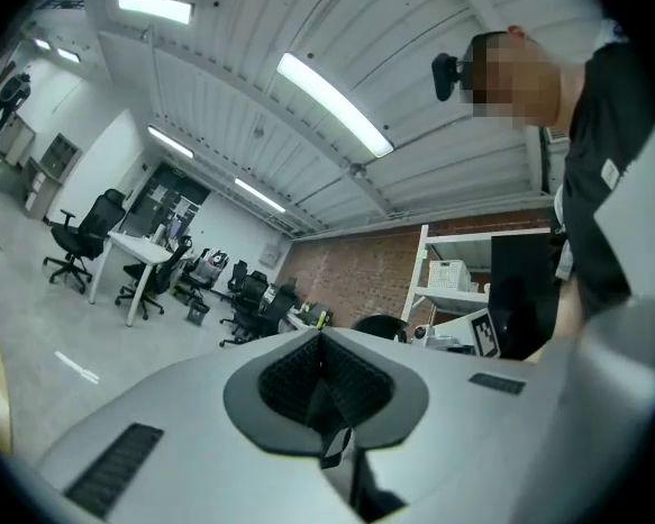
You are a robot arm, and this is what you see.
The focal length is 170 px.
How far away does the spot at (185, 119) sit from the point where this was shot?
(1) 0.4 metres
(2) 0.2 metres
(3) 0.9 metres
(4) 1.8 metres
-> 4
What depth does the camera see the spot at (396, 204) at?
(1) 2.4 metres
(2) 1.5 metres
-> 1
Which object has the greater depth, the spot at (414, 206) or the spot at (299, 116)?
(1) the spot at (414, 206)
(2) the spot at (299, 116)
-> 1
What is the distance between the camera and the spot at (348, 287)?
(1) 5.0 metres
(2) 0.7 metres
(3) 1.3 metres
(4) 2.6 metres
-> 4
Let me check the distance from the spot at (321, 181) to the spot at (396, 204).
(1) 5.8 metres
(2) 12.5 metres
(3) 1.2 metres
(4) 2.7 metres
-> 3
Depth estimate for the spot at (321, 181), please.
(1) 2.6 metres
(2) 1.2 metres
(3) 0.6 metres
(4) 0.3 metres
-> 1
What is the direct line distance between the spot at (185, 119) and the spot at (299, 116)?
(1) 2.3 metres
(2) 0.8 metres
(3) 1.3 metres
-> 1
Straight-line distance, the spot at (307, 166) to the spot at (348, 287)?
(1) 1.9 metres
(2) 0.6 metres
(3) 1.0 metres
-> 1
